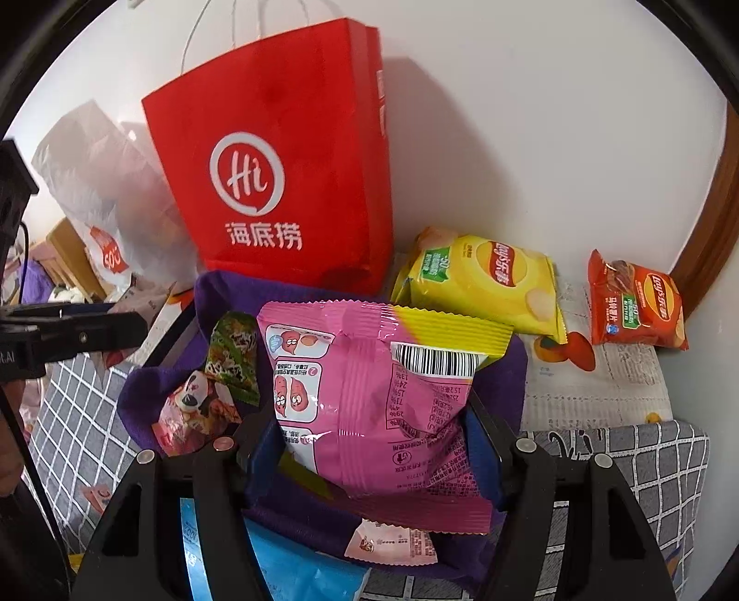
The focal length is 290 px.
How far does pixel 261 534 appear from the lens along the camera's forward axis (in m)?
0.119

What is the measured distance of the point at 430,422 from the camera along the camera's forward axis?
0.086m

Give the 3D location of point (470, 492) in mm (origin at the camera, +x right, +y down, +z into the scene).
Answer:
(37, 69, 91)

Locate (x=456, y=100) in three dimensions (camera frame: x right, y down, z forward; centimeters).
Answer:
(8.1, -21.4, 21.7)

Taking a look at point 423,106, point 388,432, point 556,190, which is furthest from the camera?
point 556,190

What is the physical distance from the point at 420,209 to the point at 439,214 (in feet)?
0.077

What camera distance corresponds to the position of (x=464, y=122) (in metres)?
0.234

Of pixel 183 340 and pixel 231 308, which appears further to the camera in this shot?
pixel 231 308

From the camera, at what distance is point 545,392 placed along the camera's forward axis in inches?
8.82

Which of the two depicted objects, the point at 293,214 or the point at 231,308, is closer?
the point at 293,214

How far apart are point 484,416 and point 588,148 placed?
1.031ft

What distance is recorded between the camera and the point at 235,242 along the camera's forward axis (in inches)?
10.85

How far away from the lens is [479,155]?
25.7cm

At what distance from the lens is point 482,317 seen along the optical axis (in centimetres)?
26.1

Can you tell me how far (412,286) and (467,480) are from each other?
205 mm

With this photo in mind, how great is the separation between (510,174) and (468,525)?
1.044ft

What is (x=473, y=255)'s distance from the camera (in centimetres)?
28.3

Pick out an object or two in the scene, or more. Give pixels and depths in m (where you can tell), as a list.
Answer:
- green packet (233, 356): 0.220 m
- orange-red chips bag (638, 305)
- yellow chips bag (485, 282): 0.266 m
- pink panda packet (194, 412): 0.177 m
- white plastic bag (111, 199)
- grey checked cover (647, 463)
